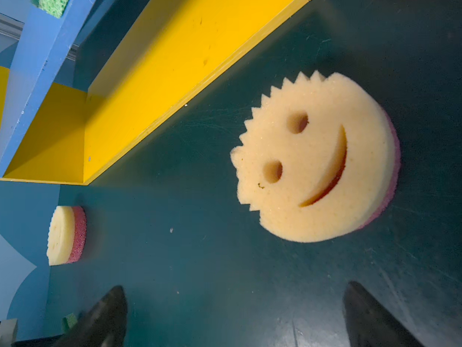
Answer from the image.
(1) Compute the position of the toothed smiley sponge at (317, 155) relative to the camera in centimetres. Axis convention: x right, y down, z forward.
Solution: [5.3, 0.2, 15.0]
